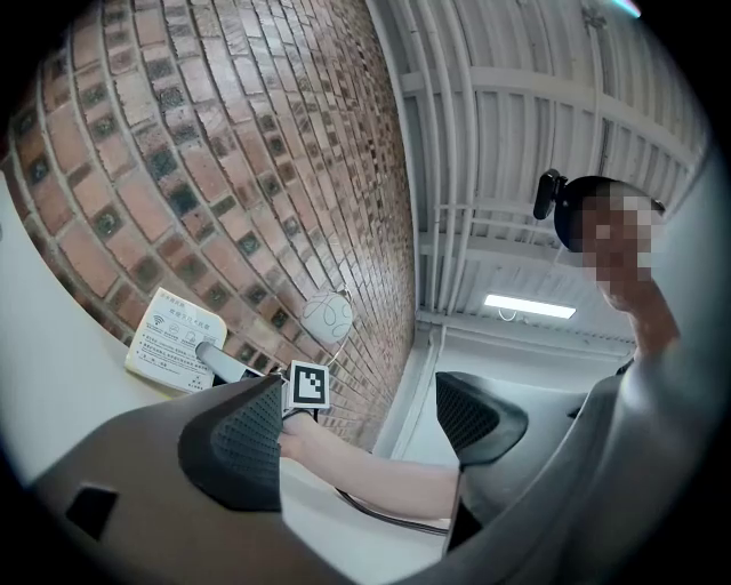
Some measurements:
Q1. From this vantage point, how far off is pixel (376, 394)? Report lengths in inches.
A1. Around 58.3 in.

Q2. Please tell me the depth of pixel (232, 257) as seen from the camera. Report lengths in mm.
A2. Around 296 mm.

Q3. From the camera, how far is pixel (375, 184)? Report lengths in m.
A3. Around 0.766 m.

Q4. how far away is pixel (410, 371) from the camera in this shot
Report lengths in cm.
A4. Around 282.4 cm.

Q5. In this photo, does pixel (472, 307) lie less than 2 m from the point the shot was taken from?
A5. No.

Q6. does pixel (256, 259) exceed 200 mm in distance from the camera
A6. Yes.

